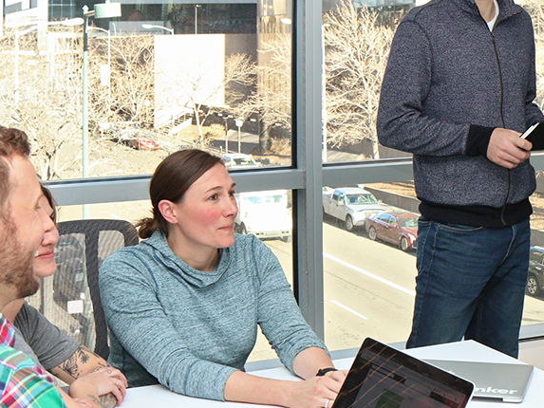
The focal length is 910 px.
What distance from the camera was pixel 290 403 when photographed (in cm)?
188

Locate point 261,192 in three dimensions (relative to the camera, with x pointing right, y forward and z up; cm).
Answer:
(-4, 356, 5)

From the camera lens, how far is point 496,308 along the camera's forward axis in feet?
9.49

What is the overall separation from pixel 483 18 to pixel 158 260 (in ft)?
4.39

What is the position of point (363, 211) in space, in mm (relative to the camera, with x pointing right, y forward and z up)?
(373, 3727, -29)

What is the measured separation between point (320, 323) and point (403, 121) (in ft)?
3.80

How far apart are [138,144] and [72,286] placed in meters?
0.94

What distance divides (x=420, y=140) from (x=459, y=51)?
0.31 m

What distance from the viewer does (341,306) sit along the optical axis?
3726 millimetres

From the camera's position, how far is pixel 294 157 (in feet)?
11.9

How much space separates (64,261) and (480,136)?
1253 mm

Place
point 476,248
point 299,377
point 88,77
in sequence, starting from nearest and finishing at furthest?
1. point 299,377
2. point 476,248
3. point 88,77

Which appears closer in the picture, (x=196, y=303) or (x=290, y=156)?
(x=196, y=303)

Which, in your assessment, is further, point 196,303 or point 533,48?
point 533,48

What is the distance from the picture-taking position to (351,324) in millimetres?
3749

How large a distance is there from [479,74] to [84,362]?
1.49m

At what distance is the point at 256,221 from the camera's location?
3.60 m

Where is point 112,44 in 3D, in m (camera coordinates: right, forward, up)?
(-0.57, 3.31, 0.57)

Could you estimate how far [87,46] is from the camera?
3.28 m

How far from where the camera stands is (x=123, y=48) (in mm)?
3332

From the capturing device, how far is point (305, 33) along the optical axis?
11.5 feet

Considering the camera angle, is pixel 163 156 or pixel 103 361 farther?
pixel 163 156

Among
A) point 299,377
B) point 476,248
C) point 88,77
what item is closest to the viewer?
point 299,377
